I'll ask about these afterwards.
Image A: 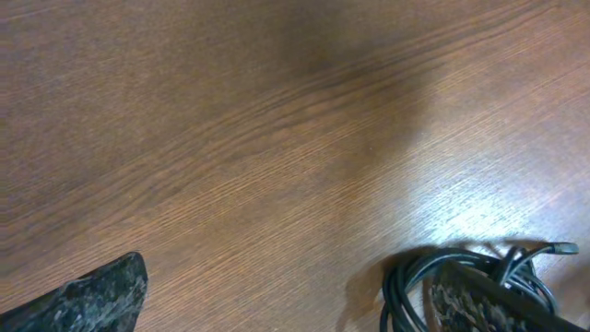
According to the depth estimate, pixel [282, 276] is 0.237 meters from the camera.
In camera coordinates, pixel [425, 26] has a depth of 0.305 meters.
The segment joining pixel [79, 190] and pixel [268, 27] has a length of 0.201 meters.
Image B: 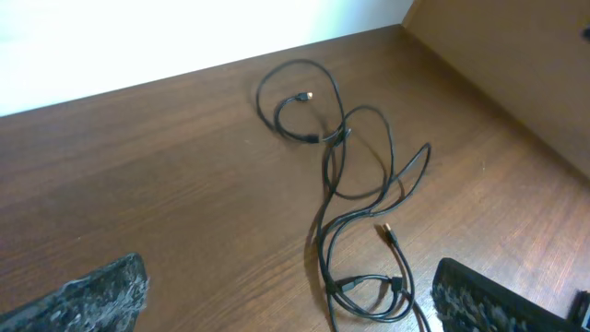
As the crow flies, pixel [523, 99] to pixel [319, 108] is 0.579 meters.
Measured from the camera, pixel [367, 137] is 0.609 meters away.
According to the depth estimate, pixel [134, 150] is 0.455 meters from the camera.
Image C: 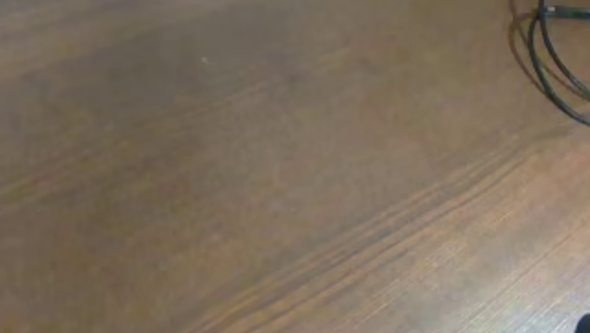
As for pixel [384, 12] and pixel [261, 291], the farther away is pixel [384, 12].
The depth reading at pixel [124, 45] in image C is 0.496 meters.
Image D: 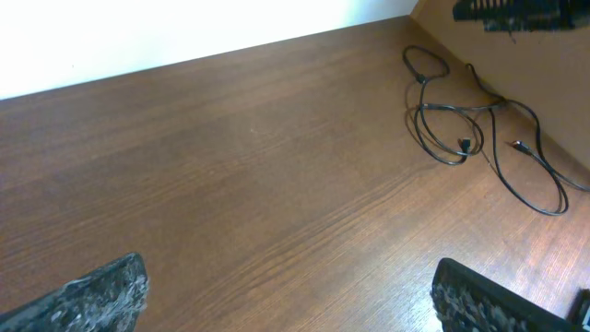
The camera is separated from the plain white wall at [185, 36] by 0.524 meters.
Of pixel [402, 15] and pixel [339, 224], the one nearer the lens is pixel [339, 224].
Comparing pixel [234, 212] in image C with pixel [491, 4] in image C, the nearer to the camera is pixel [234, 212] in image C.
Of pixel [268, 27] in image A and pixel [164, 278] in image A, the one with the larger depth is pixel [268, 27] in image A.
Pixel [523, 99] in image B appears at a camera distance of 0.784 meters.
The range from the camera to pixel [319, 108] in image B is 0.622 meters.
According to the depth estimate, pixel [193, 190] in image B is 0.444 meters from the camera.
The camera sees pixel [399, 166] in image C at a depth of 0.514 meters.
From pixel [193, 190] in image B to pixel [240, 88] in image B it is 0.243 meters.
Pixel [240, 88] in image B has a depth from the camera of 0.591 meters.
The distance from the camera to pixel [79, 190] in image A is 0.215 meters.
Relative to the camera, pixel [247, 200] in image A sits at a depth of 0.240 meters.
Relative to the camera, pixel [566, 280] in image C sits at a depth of 0.503 meters.
